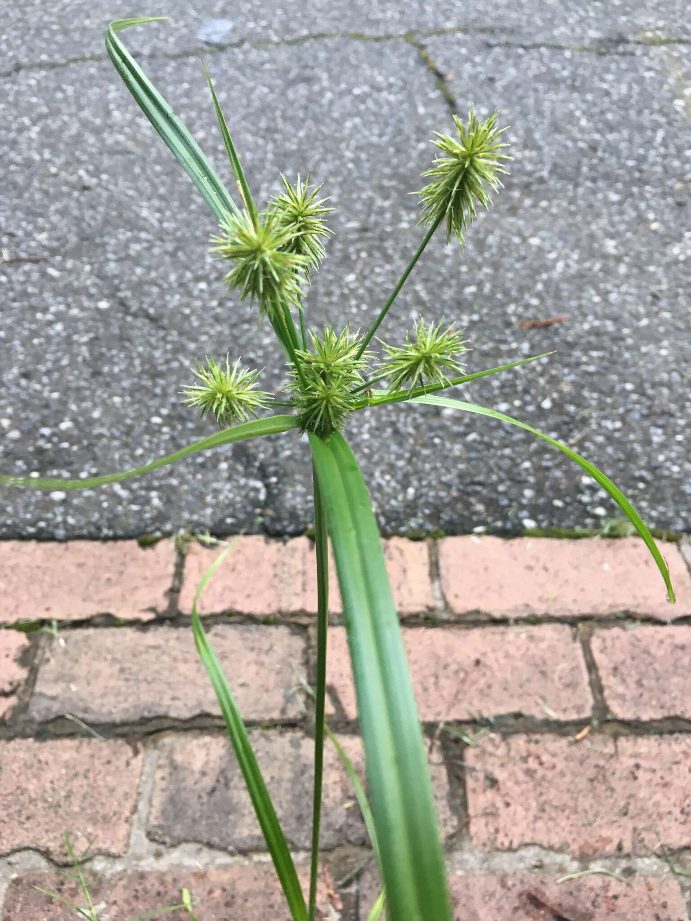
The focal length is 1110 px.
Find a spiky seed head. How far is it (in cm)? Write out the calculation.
Location: (464, 174)
Opposite edges: (446, 240), (495, 110)
Apparent size = √((495 − 446)² + (240 − 110)²) = 139 px
True size ≈ 4.8 cm
Distance = focal length × true size / apparent size = 1110 × 4.8 / 139 = 38.3 cm
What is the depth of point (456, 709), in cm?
75.0
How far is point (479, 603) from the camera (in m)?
0.809
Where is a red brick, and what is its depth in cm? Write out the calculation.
Location: (286, 775)
Opposite edges: (154, 792), (447, 792)
Apparent size = 447 − 154 = 293 px
True size ≈ 18.8 cm
Distance = focal length × true size / apparent size = 1110 × 18.8 / 293 = 71.2 cm
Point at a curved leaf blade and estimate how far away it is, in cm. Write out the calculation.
Location: (582, 465)
Opposite edges: (416, 397), (675, 596)
Apparent size = √((675 − 416)² + (596 − 397)²) = 327 px
True size ≈ 12.4 cm
Distance = focal length × true size / apparent size = 1110 × 12.4 / 327 = 42.1 cm
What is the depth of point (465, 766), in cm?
72.4
